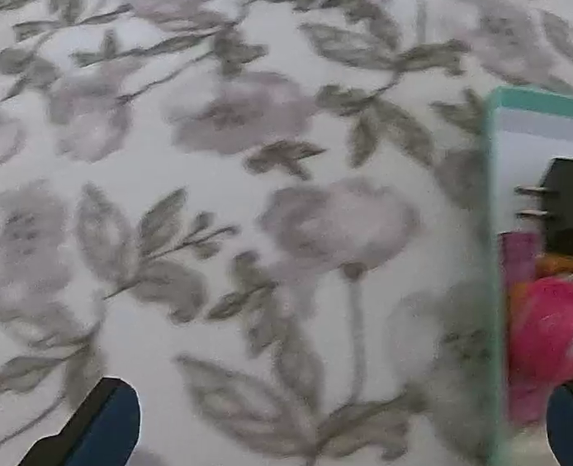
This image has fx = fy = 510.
pixel (343, 434) distance to camera: 18.3 cm
pixel (283, 210) distance from lens: 22.8 cm
farther item, pixel (507, 361) vs pixel (281, 67): pixel (281, 67)
proximity winner pixel (512, 11) vs pixel (182, 370): pixel (182, 370)
distance between pixel (507, 361) and pixel (281, 67): 18.9 cm
pixel (194, 220) z-depth: 22.9 cm
